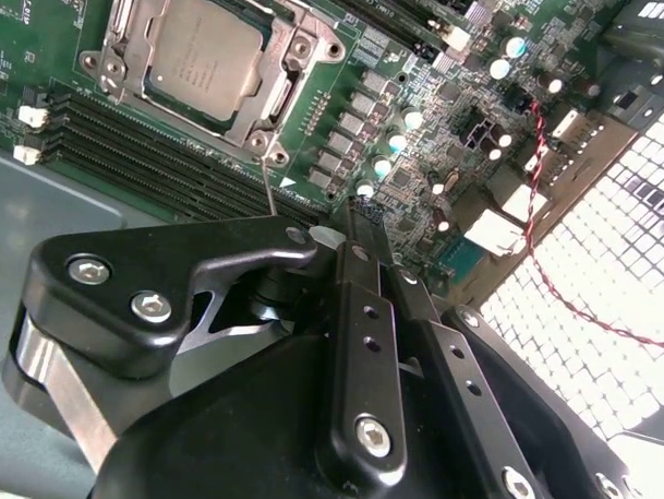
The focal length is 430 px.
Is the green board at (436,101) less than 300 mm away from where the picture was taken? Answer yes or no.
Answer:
yes
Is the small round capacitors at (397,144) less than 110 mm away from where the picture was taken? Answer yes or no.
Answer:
no
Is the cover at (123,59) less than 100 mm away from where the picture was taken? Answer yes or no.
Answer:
no
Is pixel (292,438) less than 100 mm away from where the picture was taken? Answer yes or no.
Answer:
yes
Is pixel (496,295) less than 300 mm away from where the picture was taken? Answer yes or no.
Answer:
yes
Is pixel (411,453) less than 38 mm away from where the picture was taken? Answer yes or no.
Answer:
no
